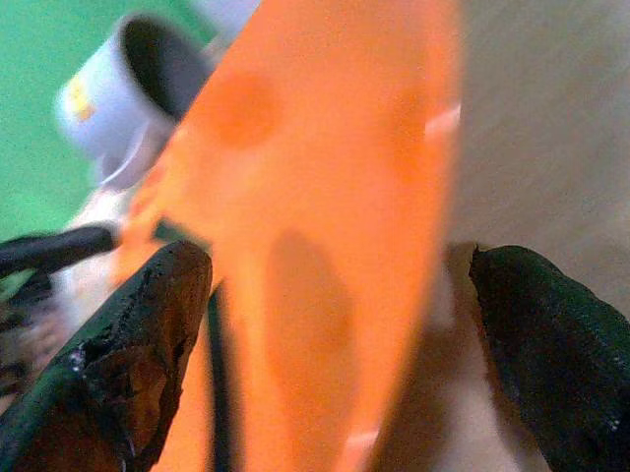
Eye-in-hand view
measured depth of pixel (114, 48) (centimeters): 23
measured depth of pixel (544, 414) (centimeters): 7
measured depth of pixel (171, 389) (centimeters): 7
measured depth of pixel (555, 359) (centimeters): 7
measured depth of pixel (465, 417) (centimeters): 9
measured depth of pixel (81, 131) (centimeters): 24
